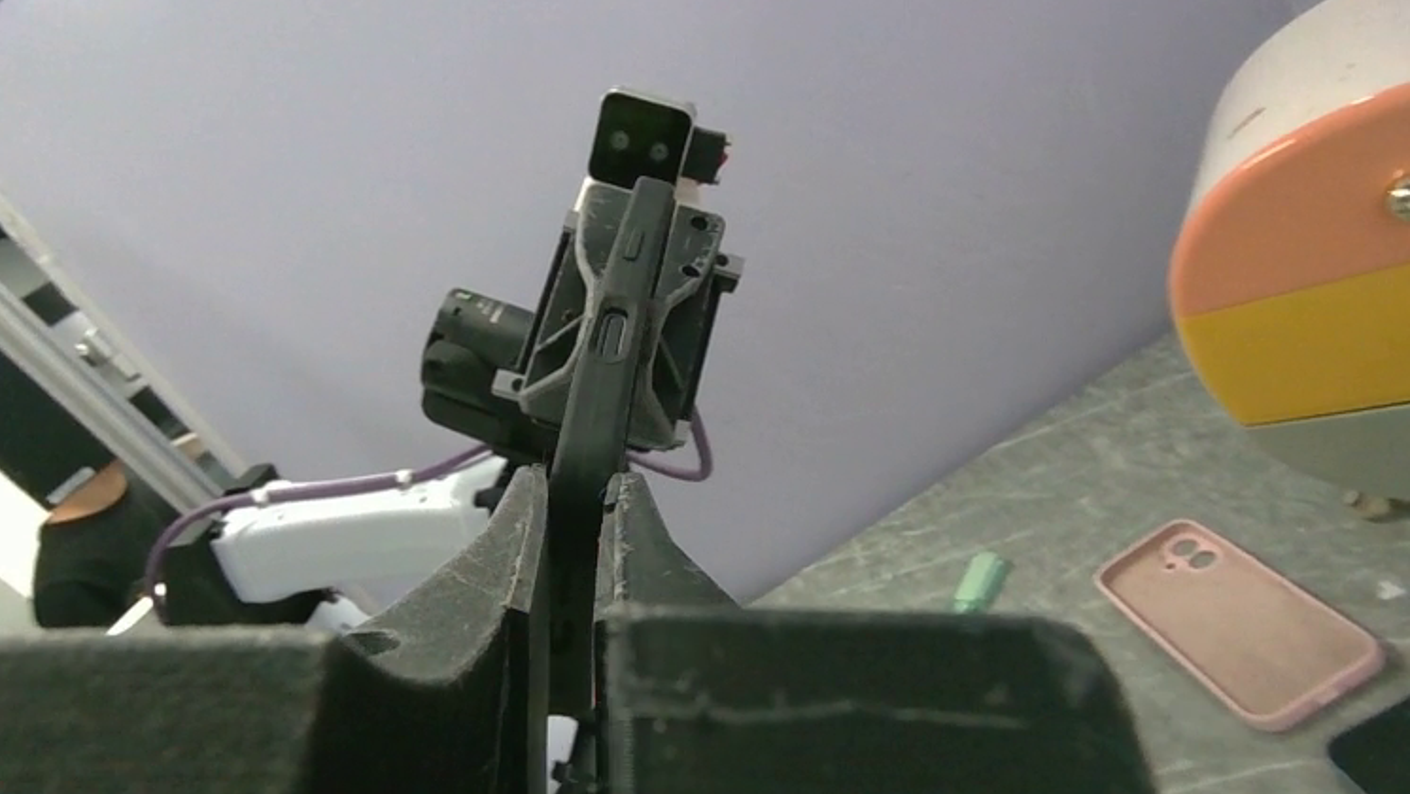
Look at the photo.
Operator: How long is the pink phone case in reality, in centimeters?
Robot: 15.3
